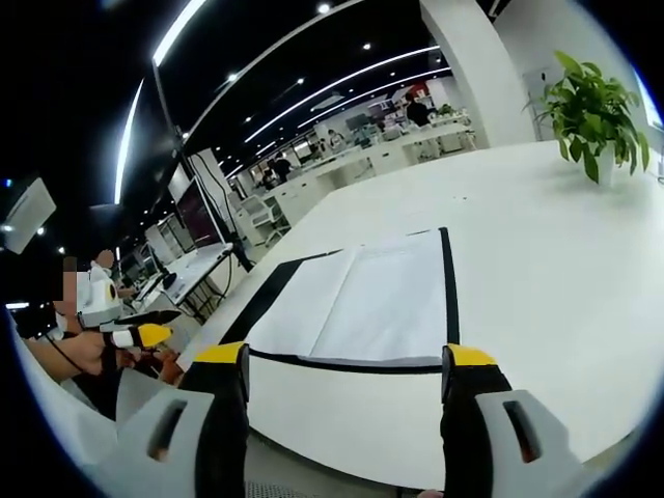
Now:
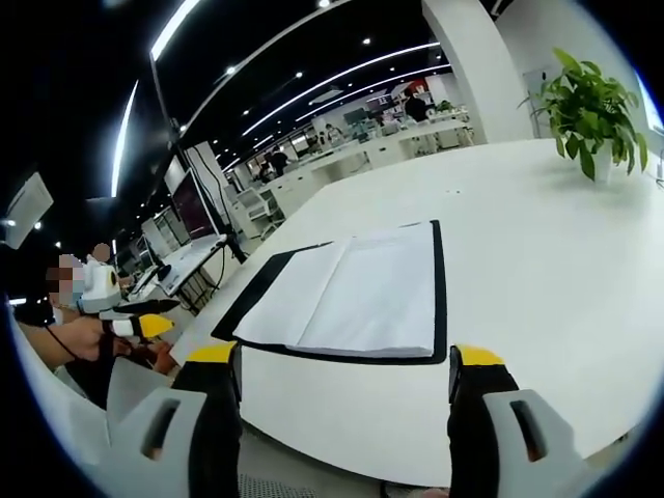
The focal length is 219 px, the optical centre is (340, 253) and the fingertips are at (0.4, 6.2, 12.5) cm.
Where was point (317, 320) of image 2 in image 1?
[329, 330]
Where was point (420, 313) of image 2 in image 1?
[432, 323]
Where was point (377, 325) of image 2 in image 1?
[390, 335]
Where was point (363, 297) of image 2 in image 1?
[375, 306]
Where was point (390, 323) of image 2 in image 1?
[403, 333]
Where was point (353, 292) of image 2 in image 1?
[364, 301]
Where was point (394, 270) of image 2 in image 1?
[405, 279]
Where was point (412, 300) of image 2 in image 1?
[423, 309]
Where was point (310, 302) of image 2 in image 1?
[321, 312]
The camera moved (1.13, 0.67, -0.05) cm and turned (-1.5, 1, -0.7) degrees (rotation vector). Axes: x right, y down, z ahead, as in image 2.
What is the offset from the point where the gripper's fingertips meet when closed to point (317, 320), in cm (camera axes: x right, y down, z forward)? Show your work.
Match in image 1: (329, 330)
Lens distortion: small
With the camera's turn undone = (329, 330) rotated by (1.5, -1, 0.7) degrees = (324, 324)
Parallax in x = 324 - 317 = 7 px, too small to triangulate
Depth by eye ~ 32.6 cm
Right of the camera ~ -3.5 cm
Down from the camera ~ 10.3 cm
From the fingertips = (right, down, depth) - fingertips = (-3.5, 10.3, 32.6) - (0.4, 6.2, 12.5) = (-3.9, 4.1, 20.1) cm
Between the fingers? no
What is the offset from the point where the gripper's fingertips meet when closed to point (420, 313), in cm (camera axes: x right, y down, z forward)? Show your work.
Match in image 1: (432, 323)
Lens distortion: small
With the camera's turn undone = (432, 323) rotated by (1.5, -1, 0.7) degrees = (426, 317)
Parallax in x = 426 - 420 = 6 px, too small to triangulate
Depth by eye ~ 25.3 cm
Right of the camera ~ 10.0 cm
Down from the camera ~ 7.5 cm
From the fingertips = (right, down, depth) - fingertips = (10.0, 7.5, 25.3) - (0.4, 6.2, 12.5) = (9.6, 1.3, 12.8) cm
Between the fingers? no
